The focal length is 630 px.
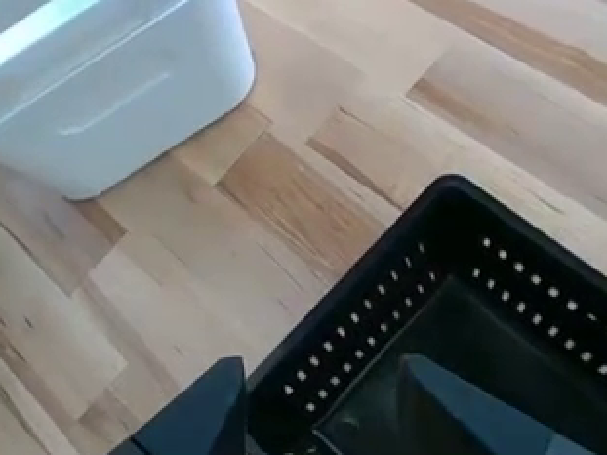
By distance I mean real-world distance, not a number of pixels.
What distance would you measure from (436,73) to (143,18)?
0.141m

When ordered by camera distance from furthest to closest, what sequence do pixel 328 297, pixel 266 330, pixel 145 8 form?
pixel 266 330 > pixel 145 8 > pixel 328 297

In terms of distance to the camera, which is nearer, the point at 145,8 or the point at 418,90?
the point at 145,8

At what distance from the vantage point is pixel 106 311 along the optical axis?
297 millimetres

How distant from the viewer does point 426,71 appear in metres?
0.313

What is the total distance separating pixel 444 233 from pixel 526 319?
0.047 meters

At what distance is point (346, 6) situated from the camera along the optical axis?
1.108 ft

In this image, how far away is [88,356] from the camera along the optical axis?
0.951 feet

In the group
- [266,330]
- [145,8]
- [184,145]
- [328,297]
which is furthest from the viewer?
[184,145]

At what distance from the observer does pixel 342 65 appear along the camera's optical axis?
32.4cm

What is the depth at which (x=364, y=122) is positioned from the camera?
0.309 m

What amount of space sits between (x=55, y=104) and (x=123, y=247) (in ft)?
0.269

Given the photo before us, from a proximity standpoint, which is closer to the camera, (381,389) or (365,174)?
(381,389)

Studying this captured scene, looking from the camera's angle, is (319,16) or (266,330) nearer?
(266,330)

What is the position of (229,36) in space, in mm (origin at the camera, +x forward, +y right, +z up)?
(285, -33, 84)

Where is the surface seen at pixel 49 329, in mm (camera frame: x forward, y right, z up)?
(300, -125, -50)

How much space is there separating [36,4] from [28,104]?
1.74 inches

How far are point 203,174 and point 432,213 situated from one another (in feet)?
0.450

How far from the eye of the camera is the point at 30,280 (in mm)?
313

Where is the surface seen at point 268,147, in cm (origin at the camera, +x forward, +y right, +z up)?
(31.4, -1.8, 3.9)

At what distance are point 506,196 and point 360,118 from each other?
78 millimetres

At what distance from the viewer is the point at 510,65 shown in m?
0.305

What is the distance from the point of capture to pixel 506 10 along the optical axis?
0.317 meters
